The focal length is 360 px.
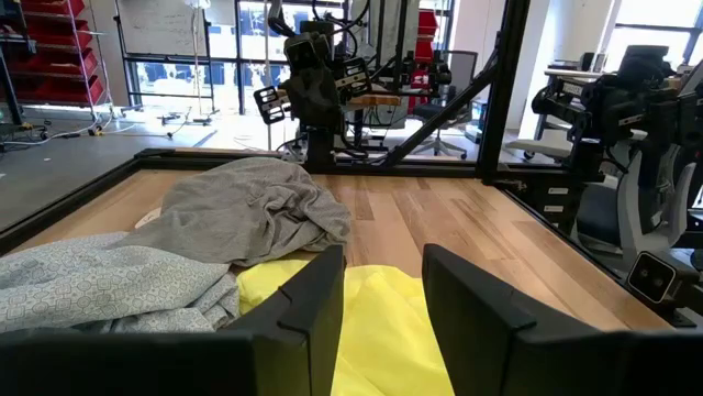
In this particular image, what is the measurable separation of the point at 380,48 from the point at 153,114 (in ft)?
11.364

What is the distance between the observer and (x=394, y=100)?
7.902 feet

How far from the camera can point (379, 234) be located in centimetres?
49.6

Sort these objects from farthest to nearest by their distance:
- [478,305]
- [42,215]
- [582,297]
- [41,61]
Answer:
[41,61] → [42,215] → [582,297] → [478,305]

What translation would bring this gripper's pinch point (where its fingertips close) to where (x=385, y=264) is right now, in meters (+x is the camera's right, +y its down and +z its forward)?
(0.027, 0.055, 0.316)

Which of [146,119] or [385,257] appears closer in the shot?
[385,257]

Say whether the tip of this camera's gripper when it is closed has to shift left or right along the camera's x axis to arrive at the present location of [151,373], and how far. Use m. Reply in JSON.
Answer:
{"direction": "left", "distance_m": 0.031}

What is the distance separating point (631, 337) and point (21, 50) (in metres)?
6.010

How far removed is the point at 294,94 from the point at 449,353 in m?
0.548

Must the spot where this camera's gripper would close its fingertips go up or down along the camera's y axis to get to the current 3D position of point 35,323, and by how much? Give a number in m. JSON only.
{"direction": "down", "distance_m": 0.062}

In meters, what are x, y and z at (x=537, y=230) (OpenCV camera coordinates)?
(0.275, 0.042, 0.530)

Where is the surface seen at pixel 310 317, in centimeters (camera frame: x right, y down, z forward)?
(-0.8, 2.0, 6.2)

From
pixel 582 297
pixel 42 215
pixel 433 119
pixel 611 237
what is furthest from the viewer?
pixel 611 237

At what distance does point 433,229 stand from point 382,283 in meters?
0.205

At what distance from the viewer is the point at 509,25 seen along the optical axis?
0.689 meters

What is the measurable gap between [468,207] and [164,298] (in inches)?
18.99

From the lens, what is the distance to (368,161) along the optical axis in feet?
2.597

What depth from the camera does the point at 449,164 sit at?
0.819 metres

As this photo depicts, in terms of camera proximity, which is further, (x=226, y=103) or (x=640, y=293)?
(x=226, y=103)

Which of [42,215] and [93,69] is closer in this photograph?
[42,215]

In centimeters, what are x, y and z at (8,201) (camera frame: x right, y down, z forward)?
(-244.2, -0.3, 248.7)

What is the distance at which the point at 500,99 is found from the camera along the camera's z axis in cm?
73.8

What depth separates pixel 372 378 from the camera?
0.895 ft

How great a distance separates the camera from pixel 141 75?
15.010 ft

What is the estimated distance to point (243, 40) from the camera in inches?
177.38

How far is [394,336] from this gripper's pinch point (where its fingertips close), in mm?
199

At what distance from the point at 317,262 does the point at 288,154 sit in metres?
0.706
